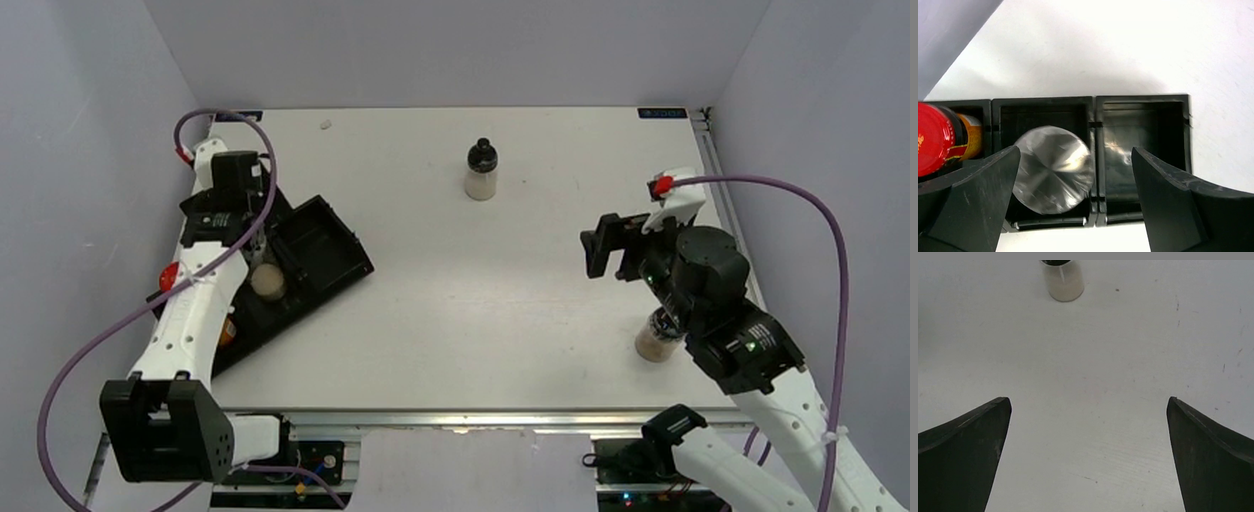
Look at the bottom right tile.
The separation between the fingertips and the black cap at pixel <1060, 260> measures 35.4 cm.
